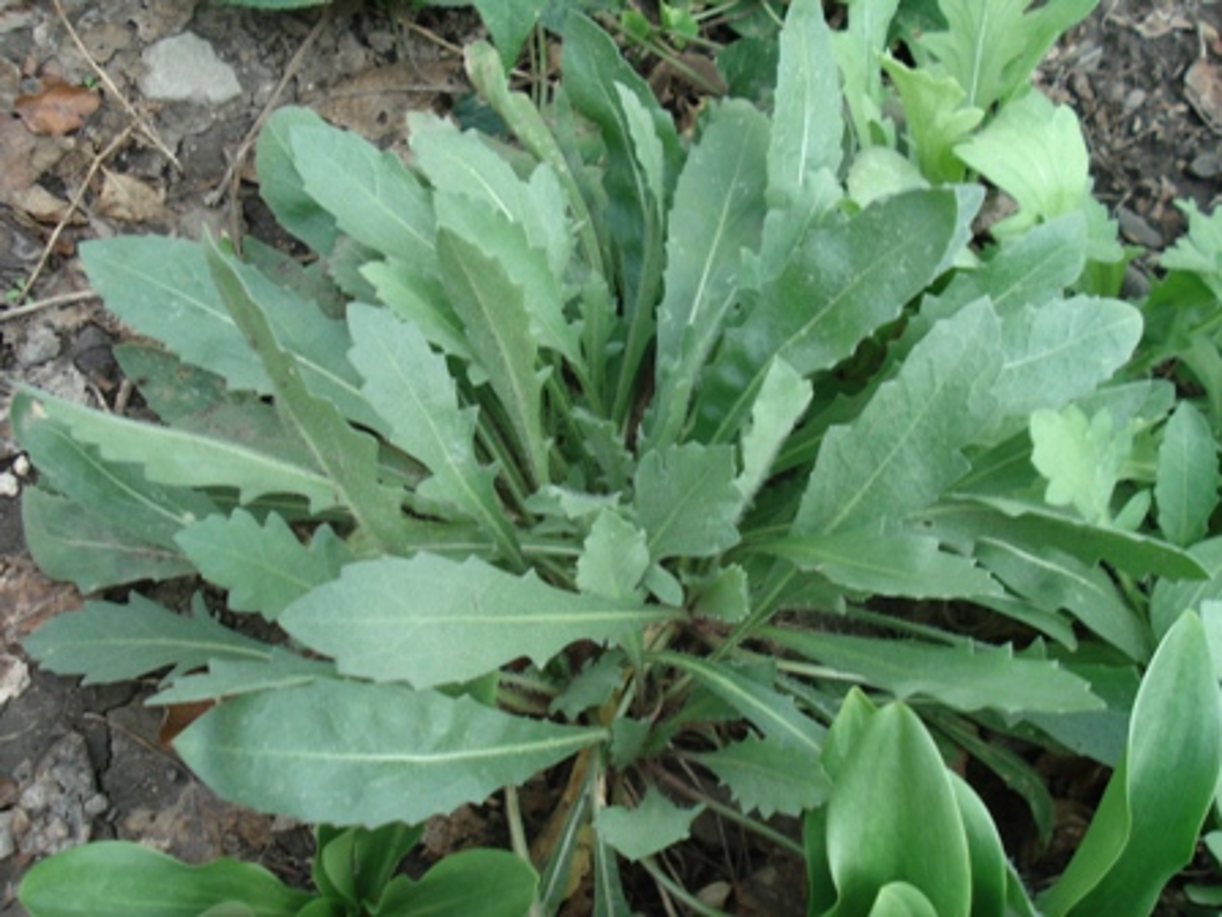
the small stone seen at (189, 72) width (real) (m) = 0.022
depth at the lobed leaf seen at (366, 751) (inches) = 19.7
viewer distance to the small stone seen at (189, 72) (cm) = 66.7
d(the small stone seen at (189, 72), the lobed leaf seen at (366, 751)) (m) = 0.282
